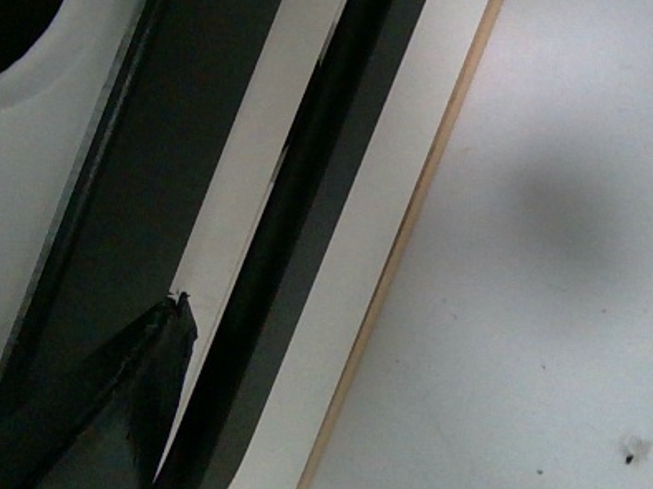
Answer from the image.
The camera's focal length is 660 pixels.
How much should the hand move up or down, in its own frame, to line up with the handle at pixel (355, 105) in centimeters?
2.3 cm up.
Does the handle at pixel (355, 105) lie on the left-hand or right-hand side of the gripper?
Left.
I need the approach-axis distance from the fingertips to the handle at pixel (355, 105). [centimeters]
2.2 cm.
